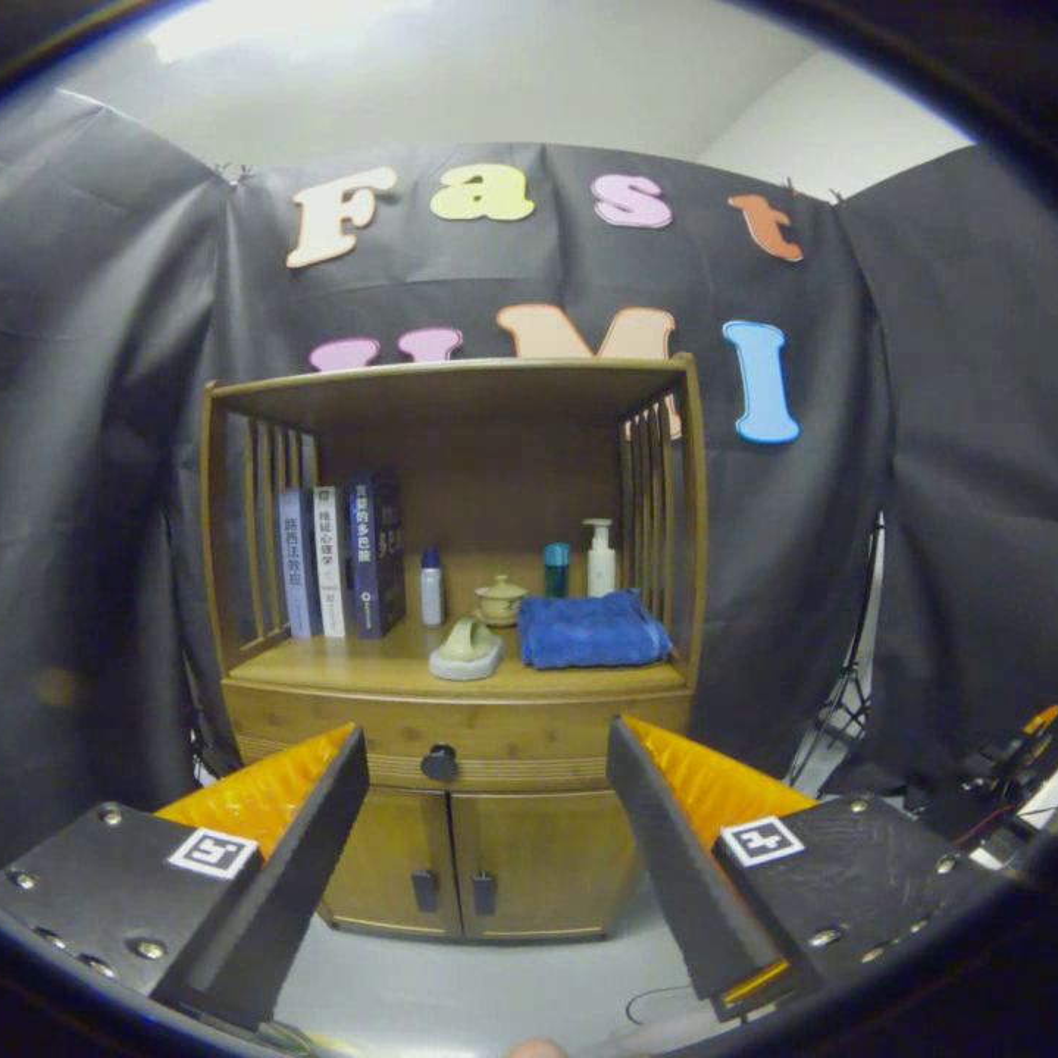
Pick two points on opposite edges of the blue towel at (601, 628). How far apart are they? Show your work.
Actual size ≈ 16.9 cm
Edge pixels: (521, 633), (662, 626)
Size in pixels = √((662 - 521)² + (633 - 626)²) = 141 px
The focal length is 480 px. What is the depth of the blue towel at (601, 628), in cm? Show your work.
Distance from the camera = focal length × actual size / size in pixels = 480 × 16.9 / 141 = 57.5 cm
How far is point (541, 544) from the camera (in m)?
0.83
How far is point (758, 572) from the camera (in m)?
0.88
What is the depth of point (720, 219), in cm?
78.5
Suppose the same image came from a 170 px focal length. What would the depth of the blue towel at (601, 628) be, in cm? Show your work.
Distance from the camera = focal length × actual size / size in pixels = 170 × 16.9 / 141 = 20.4 cm
